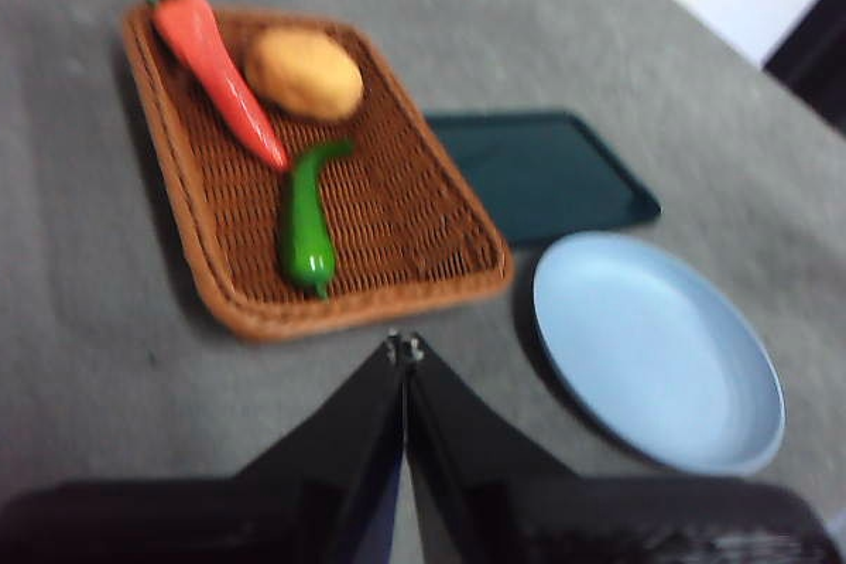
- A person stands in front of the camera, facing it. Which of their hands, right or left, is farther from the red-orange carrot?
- Left.
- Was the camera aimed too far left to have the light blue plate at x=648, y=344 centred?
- Yes.
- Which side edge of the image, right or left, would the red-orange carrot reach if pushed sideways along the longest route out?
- Right.
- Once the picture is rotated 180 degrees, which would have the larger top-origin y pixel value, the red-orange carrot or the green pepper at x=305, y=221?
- The red-orange carrot.
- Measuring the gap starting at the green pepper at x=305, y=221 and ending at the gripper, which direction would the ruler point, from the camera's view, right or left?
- Right.
